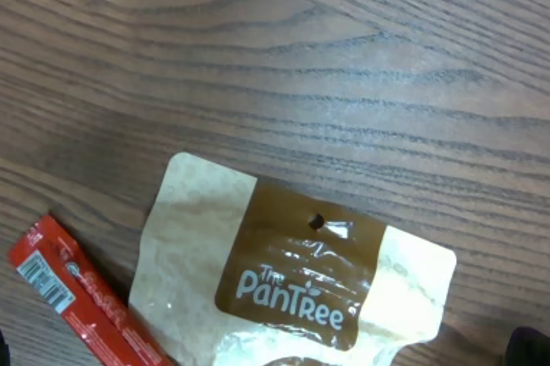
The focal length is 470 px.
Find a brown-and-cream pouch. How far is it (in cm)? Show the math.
Location: (285, 288)
Opposite edges: (137, 269), (393, 359)
Size in pixels = √((393 − 137)² + (359 − 269)²) = 271 px
Actual size ≈ 13.6 cm
Depth = focal length × actual size / size in pixels = 470 × 13.6 / 271 = 23.6 cm
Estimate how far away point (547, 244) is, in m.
0.243
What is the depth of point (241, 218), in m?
0.226
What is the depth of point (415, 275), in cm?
23.3
